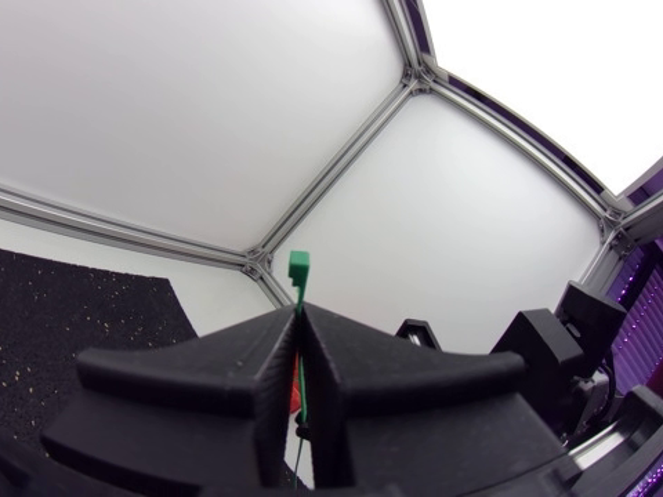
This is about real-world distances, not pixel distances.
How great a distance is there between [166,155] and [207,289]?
30.8cm

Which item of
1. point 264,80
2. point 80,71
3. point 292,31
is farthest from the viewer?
point 264,80

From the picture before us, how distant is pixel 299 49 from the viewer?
0.53 m

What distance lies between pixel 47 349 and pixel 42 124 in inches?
12.73

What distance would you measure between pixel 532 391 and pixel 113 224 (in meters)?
0.63

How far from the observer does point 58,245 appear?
14.37 inches

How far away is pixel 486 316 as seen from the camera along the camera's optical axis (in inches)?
26.59

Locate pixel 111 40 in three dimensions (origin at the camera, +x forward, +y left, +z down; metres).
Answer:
(0.284, 0.303, -0.289)

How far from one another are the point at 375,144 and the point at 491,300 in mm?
522

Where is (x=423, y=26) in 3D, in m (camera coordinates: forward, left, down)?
(0.655, -0.262, -0.577)

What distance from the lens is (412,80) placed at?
2.579 feet

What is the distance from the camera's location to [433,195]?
77.0 cm

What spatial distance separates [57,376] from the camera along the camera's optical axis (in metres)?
0.22

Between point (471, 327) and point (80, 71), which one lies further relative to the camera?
point (471, 327)

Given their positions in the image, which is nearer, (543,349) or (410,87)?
(543,349)

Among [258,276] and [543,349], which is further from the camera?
[258,276]

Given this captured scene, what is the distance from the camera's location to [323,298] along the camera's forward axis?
0.84 metres

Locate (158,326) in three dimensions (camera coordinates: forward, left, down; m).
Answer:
(0.427, 0.267, 0.128)

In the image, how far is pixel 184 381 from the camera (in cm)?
3.8

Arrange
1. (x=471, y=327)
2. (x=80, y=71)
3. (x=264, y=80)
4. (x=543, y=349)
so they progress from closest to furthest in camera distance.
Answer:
(x=543, y=349), (x=80, y=71), (x=264, y=80), (x=471, y=327)

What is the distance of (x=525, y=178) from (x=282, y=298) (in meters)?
0.73

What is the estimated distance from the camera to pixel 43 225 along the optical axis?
0.35 metres

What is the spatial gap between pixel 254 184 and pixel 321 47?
0.36 meters
